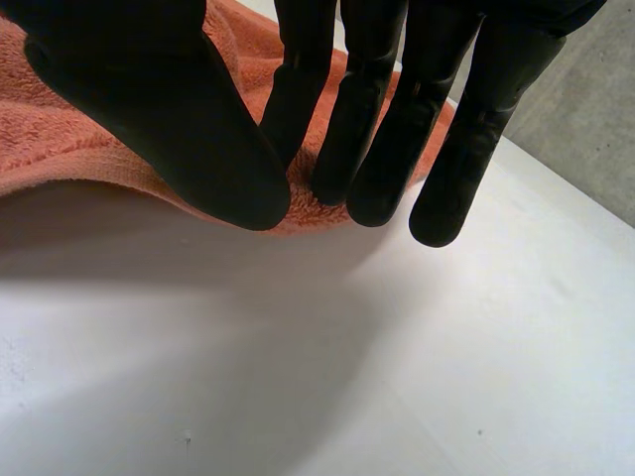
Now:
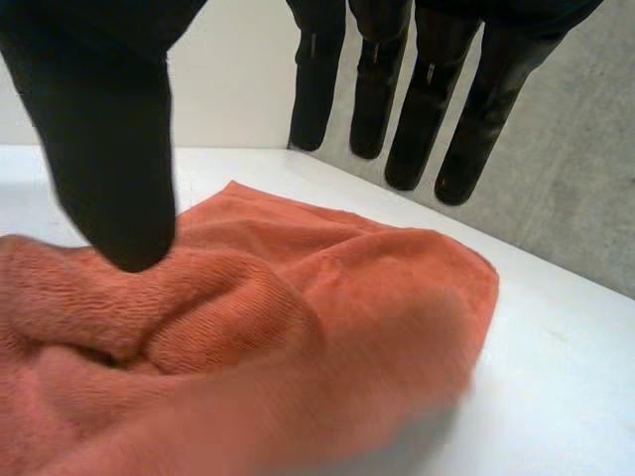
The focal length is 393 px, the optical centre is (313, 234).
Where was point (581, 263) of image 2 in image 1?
[567, 164]
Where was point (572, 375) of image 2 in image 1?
[518, 233]
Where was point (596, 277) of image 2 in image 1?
[577, 180]
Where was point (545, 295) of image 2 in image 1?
[519, 177]
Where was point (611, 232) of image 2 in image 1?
[609, 135]
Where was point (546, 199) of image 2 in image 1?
[554, 89]
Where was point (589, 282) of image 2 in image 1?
[568, 183]
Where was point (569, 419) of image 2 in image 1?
[498, 258]
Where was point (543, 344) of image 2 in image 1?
[499, 206]
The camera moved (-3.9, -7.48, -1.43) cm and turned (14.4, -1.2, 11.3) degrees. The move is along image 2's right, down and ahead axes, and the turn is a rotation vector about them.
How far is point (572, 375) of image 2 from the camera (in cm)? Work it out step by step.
Match in image 1: (518, 233)
Lens distortion: small
With the camera's turn undone = (518, 233) rotated by (-14.4, 1.2, -11.3) degrees = (538, 291)
Shift in y = 291 − 375 = -84 px
Pixels from centre = 291 − 234 = 57 px
Depth = (focal length × move down − pixels from centre × move ahead) / shift = (393 × (-7.48) − 57 × (-1.43)) / (-84) = (-2939.64 − (-81.51)) / (-84) = -2858.13 / (-84) = 34.0 cm
